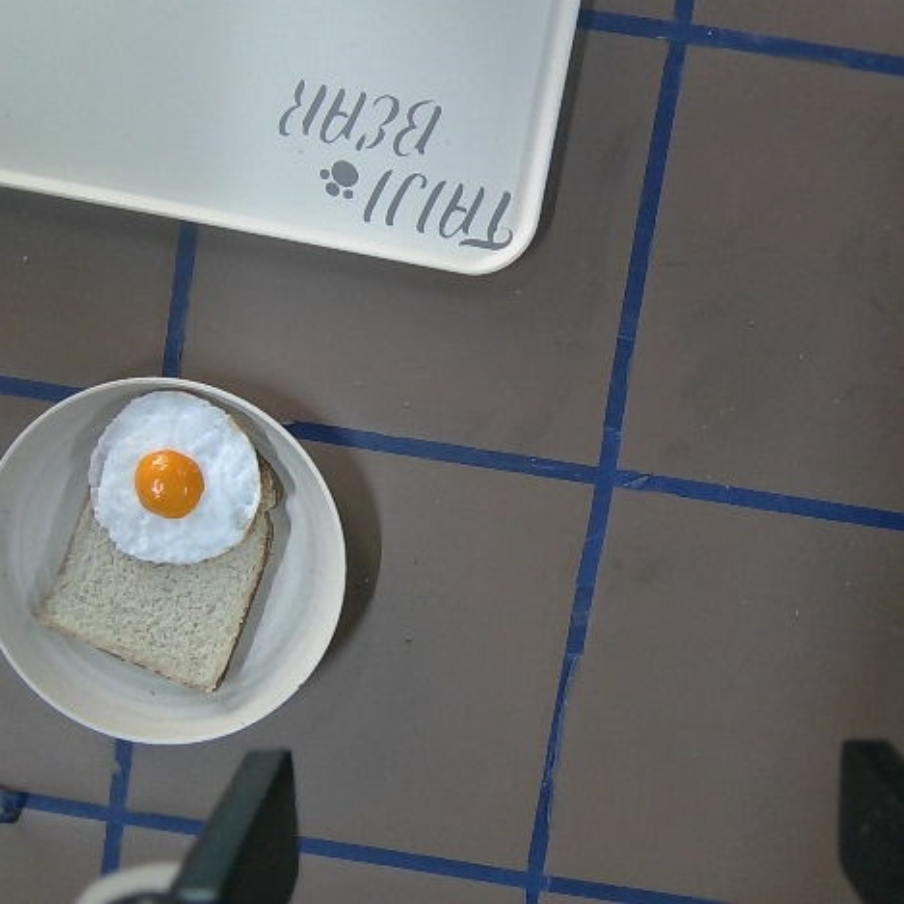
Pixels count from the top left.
[request] To centre the plate at x=39, y=484 by extending the frame, which side should I extend, left or right?
[reply] left
[request] If I crop the image to keep only what lies left of the gripper, will the fried egg at x=172, y=465 still be in the crop?
[reply] yes
